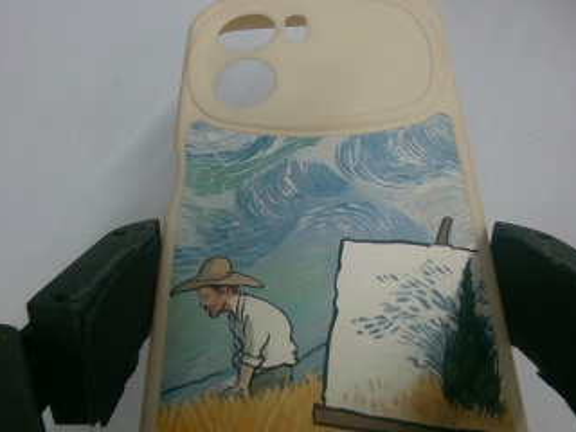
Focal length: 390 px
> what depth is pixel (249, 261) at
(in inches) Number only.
3.2
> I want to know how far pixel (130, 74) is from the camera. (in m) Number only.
0.192
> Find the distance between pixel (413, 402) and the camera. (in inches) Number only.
2.7
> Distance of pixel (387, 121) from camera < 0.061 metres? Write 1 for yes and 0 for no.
0
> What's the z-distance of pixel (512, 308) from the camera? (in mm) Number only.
81
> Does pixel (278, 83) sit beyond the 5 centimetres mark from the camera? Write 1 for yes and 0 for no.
1
